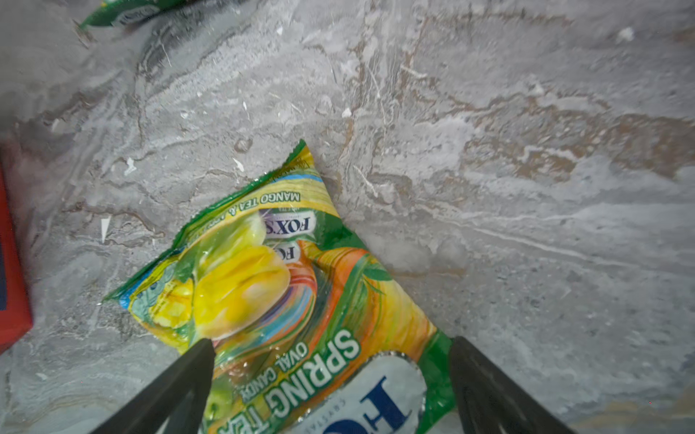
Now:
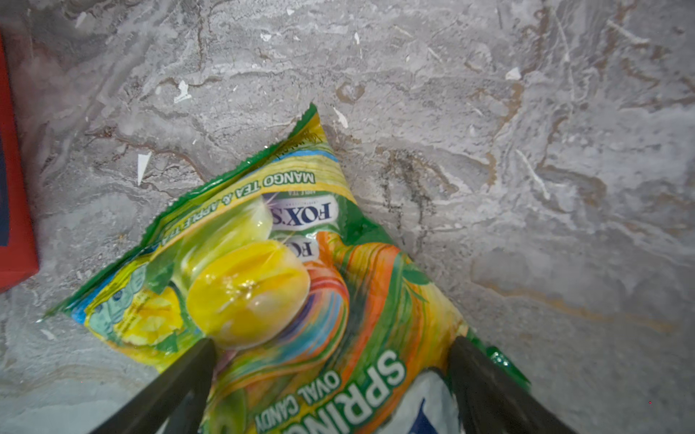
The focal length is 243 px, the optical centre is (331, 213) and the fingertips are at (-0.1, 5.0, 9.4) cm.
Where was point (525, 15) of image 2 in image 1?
[350, 71]
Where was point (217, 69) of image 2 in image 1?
[153, 145]
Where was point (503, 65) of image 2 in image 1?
[339, 108]
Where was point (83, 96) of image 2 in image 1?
[59, 182]
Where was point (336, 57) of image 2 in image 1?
[232, 122]
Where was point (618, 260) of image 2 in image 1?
[424, 231]
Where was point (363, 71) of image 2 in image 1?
[251, 128]
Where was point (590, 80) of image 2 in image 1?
[394, 108]
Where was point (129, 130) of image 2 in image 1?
[94, 202]
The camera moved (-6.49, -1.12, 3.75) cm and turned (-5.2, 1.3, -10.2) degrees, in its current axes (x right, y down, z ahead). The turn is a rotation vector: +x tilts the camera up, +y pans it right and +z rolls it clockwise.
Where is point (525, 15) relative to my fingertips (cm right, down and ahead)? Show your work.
In image 1: (350, 71)
Lens distortion: small
Without the rotation = (350, 71) rotated by (5.2, -1.3, 10.2) degrees = (374, 46)
Parallax in x = 374 - 525 = -151 px
Pixels from centre = 374 - 331 = 43 px
Depth = (focal length · move right - pixels from centre · move ahead) / parallax = (243 · (-6.49) - 43 · 3.75) / (-151) = (-1577.07 - 161.25) / (-151) = -1738.32 / (-151) = 11.5 cm
Right of the camera ≈ 9.3 cm
Down from the camera ≈ -8.8 cm
From the fingertips = (right, down, depth) - fingertips = (9.3, -8.8, 11.5) - (-0.1, 5.0, 9.4) = (9.4, -13.8, 2.1) cm
Would closing now pinch that exact spot? no
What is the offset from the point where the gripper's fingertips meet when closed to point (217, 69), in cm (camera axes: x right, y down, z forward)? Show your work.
In image 1: (153, 145)
Lens distortion: small
Without the rotation = (153, 145) rotated by (5.2, -1.3, 10.2) degrees = (155, 86)
Parallax in x = 155 - 217 = -62 px
Pixels from centre = 155 - 331 = -176 px
Depth = (focal length · move right - pixels from centre · move ahead) / parallax = (243 · (-6.49) - (-176) · 3.75) / (-62) = (-1577.07 - (-660)) / (-62) = -917.07 / (-62) = 14.8 cm
Right of the camera ≈ -6.9 cm
Down from the camera ≈ -8.2 cm
From the fingertips = (right, down, depth) - fingertips = (-6.9, -8.2, 14.8) - (-0.1, 5.0, 9.4) = (-6.8, -13.2, 5.4) cm
Would closing now pinch that exact spot? no
